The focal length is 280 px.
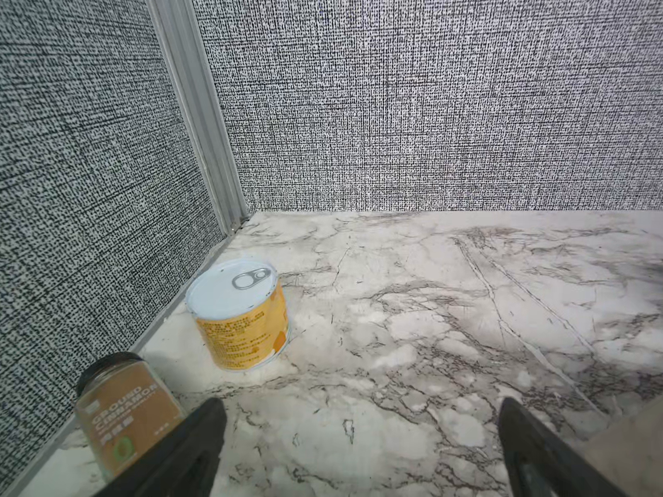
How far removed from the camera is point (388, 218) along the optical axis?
0.451 meters

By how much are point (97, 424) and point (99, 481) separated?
0.051 metres

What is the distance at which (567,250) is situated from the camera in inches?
13.18

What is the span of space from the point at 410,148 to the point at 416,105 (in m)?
0.059

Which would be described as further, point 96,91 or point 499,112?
point 499,112

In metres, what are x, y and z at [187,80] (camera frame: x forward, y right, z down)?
(0.424, -0.204, -0.225)

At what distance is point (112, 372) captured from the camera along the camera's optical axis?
0.205 m

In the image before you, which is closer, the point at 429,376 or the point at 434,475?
the point at 434,475

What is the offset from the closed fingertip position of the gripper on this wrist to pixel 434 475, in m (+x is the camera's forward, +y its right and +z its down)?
(0.075, 0.057, 0.083)

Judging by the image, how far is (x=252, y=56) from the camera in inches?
16.60

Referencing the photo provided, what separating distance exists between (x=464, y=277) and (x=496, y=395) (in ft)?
0.448

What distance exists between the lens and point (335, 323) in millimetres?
280

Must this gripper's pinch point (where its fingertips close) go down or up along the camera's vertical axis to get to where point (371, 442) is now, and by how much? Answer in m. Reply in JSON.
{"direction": "down", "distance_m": 0.075}

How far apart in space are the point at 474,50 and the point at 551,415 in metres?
0.420

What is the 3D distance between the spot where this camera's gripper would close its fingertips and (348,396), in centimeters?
13.7

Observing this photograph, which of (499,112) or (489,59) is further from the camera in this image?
(499,112)

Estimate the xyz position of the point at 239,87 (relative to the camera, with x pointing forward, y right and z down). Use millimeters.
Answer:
(445, -138, -231)

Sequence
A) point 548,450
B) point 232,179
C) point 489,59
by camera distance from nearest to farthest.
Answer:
point 548,450 < point 489,59 < point 232,179

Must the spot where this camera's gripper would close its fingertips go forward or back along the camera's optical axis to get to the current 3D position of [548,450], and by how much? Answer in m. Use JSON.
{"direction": "back", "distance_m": 0.029}

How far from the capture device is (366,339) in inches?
10.21

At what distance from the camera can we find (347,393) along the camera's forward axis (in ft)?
0.723

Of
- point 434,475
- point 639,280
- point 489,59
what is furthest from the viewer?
point 489,59

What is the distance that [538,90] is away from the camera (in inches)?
15.17

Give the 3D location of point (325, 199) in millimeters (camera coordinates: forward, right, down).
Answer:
(510, -8, -82)

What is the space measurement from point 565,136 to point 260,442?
21.58 inches

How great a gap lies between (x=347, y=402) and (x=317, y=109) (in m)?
0.393

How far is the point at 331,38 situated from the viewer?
1.299ft
